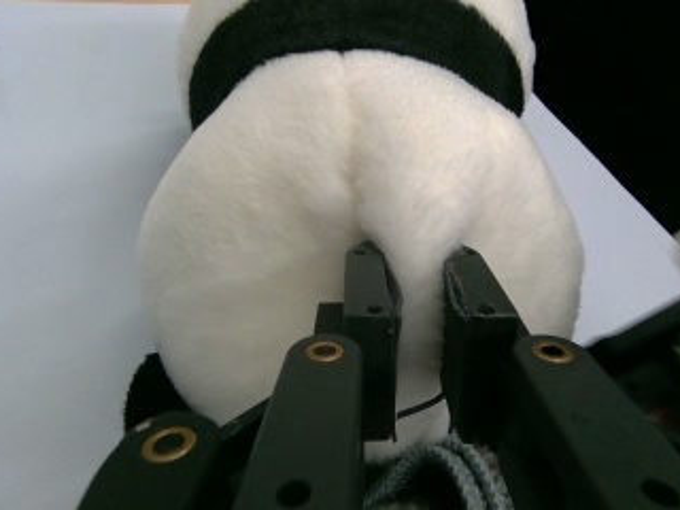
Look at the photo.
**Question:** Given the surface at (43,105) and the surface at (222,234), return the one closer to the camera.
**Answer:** surface at (222,234)

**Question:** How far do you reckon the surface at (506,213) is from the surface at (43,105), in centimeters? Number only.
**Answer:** 22.6

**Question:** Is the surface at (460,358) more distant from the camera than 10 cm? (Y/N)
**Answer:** N

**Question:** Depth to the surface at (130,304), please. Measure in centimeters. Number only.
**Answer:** 19.2

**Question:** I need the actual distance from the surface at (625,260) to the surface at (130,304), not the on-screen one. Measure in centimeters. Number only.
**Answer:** 38.8

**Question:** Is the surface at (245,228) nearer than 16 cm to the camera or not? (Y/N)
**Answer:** Y

